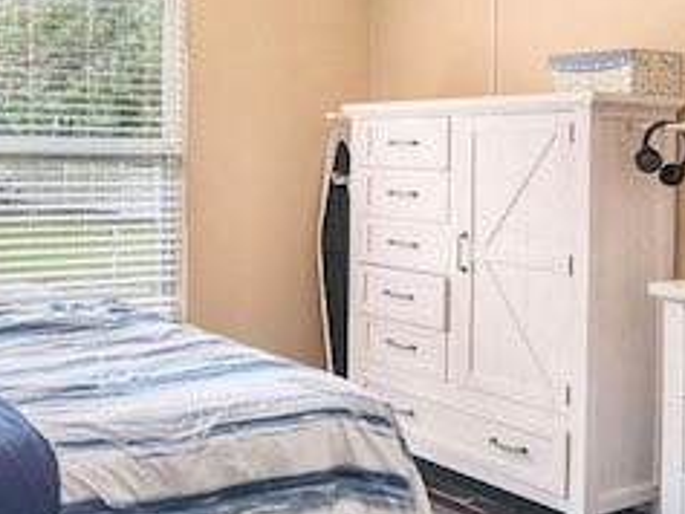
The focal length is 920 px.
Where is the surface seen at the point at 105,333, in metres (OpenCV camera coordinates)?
(-0.79, 0.26, 3.01)

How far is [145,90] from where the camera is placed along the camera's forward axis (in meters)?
3.93

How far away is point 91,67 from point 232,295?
1.24 meters

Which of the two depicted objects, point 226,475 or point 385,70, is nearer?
point 226,475

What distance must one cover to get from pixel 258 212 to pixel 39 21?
1363 mm

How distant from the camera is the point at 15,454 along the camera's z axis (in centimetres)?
187

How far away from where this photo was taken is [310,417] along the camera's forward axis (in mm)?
2353

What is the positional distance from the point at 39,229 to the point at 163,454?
6.09 feet

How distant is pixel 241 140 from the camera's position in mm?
4219

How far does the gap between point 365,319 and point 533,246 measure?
2.93 ft

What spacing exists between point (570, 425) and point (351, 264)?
45.0 inches

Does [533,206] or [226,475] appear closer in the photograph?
[226,475]

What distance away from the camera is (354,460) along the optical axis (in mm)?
2396

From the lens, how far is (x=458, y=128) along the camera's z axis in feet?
12.1

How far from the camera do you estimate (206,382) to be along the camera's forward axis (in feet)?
8.02

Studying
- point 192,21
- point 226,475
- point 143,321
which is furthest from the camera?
point 192,21

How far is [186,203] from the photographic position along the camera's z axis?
160 inches

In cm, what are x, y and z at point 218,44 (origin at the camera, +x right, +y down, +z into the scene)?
(-56, -96, 410)

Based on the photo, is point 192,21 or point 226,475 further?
point 192,21

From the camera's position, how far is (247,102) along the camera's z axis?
422 cm

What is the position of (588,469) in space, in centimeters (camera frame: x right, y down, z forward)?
(77, 69, 342)

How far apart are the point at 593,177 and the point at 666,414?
77 centimetres

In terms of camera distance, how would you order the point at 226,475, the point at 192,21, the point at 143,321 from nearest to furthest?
the point at 226,475 < the point at 143,321 < the point at 192,21
